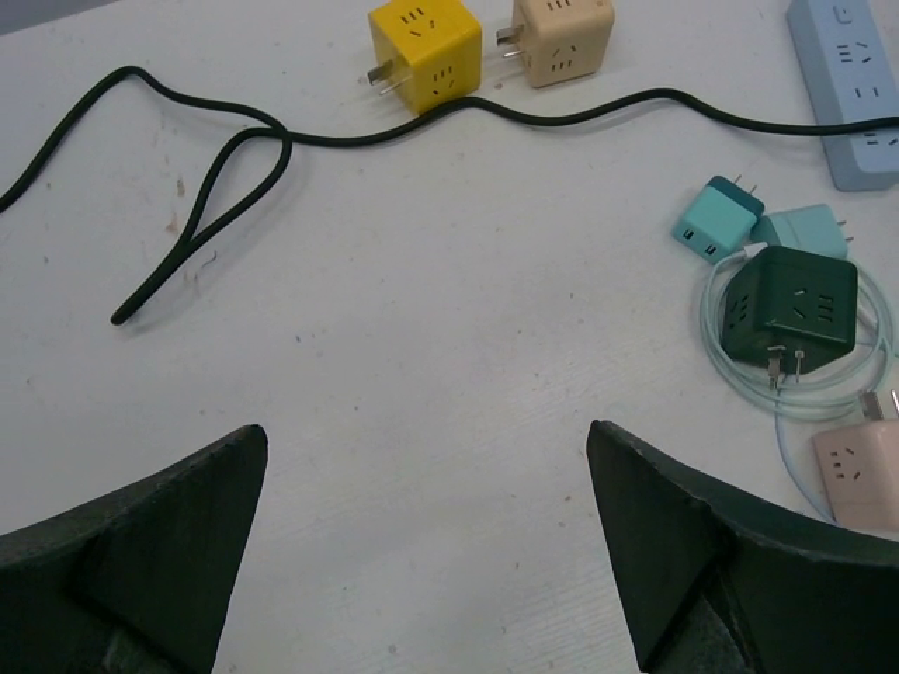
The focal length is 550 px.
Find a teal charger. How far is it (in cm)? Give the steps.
Location: (722, 216)
Edge pixels: (696, 253), (741, 189)
Size in the image = √((741 − 696)² + (253 − 189)²) = 78 px
Real size ≈ 5.1 cm
Distance from the camera = focal length × real size ÷ size in the image = 550 × 5.1 ÷ 78 = 36.0 cm
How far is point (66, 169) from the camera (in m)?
0.413
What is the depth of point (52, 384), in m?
0.365
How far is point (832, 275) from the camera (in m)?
0.314
